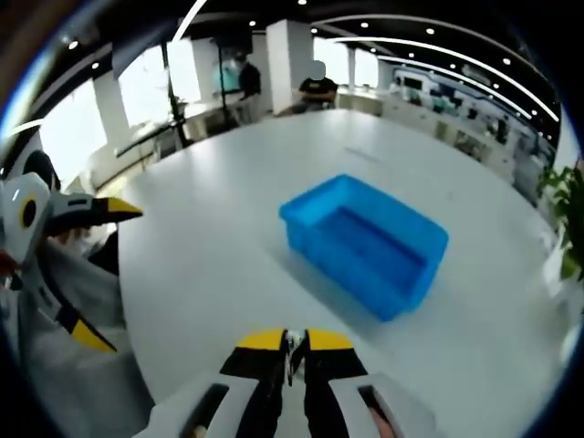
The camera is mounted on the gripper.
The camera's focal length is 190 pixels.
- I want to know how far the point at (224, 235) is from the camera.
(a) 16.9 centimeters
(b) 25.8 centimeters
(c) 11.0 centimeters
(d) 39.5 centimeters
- b
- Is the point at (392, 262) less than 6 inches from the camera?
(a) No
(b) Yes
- a
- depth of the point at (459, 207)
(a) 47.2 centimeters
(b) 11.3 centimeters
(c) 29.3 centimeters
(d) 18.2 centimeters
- c
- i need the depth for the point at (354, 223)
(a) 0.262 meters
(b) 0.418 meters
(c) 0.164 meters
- a
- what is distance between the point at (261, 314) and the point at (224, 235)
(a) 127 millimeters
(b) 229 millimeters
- a
